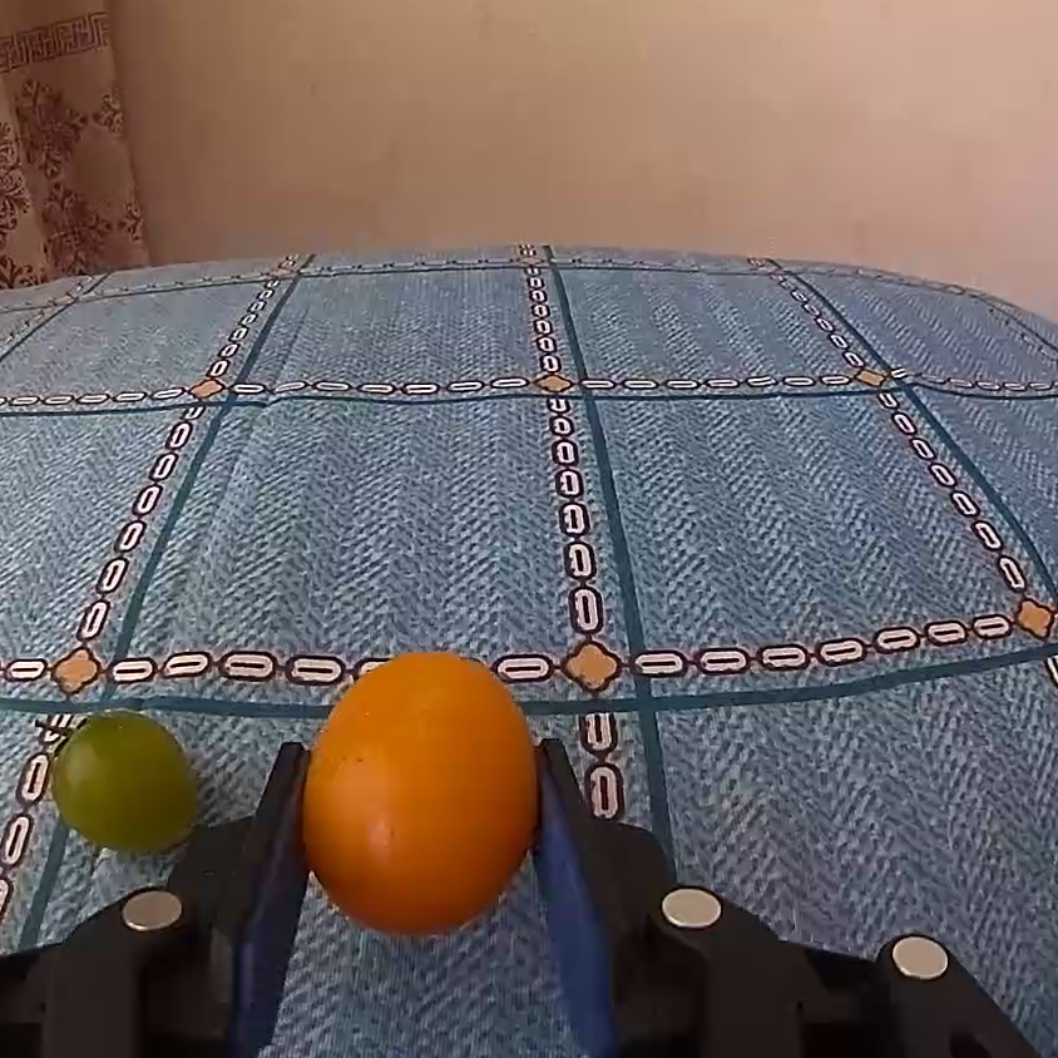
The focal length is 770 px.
1. Which should a helper touch first if told to work through the objects from right to left in this photo, the green fruit at (125, 789) or the orange at (425, 777)?
the orange
2. Which side edge, left or right, could the green fruit at (125, 789) reach with the shorter sideways trip?
left
